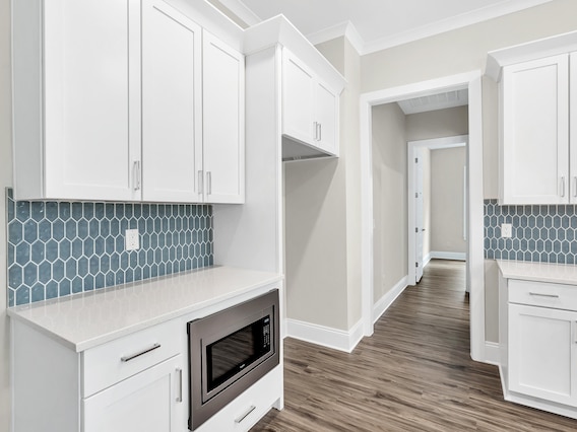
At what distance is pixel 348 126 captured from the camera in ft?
10.1

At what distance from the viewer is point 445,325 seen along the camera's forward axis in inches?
141

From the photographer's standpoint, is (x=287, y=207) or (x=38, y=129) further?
(x=287, y=207)

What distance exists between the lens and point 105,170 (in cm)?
144

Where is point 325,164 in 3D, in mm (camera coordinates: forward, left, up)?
(3054, -351, 485)

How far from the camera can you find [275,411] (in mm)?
2136

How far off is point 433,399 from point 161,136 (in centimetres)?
241

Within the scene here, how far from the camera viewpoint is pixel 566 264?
2.43 metres

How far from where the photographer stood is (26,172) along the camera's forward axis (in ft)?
4.41

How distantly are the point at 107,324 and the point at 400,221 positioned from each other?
14.7 feet

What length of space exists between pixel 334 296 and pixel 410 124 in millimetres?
3387

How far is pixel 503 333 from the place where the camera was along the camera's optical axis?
238cm

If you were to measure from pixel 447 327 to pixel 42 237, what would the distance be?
3684mm

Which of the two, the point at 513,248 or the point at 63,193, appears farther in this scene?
the point at 513,248

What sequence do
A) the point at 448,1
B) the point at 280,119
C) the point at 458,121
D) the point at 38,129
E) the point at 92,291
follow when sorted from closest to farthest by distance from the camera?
the point at 38,129
the point at 92,291
the point at 280,119
the point at 448,1
the point at 458,121

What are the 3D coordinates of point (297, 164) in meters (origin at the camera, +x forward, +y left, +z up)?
(3.22, -0.09, 0.51)

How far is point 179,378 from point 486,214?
2611 mm

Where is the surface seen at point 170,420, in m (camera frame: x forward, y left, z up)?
(1.37, 0.50, -0.86)

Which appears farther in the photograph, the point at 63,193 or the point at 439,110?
the point at 439,110

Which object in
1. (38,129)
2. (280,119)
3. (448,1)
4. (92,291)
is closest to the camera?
(38,129)

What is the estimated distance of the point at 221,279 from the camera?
195 centimetres

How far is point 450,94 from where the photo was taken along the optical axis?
13.7 ft

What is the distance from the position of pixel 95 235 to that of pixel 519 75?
2.96 m
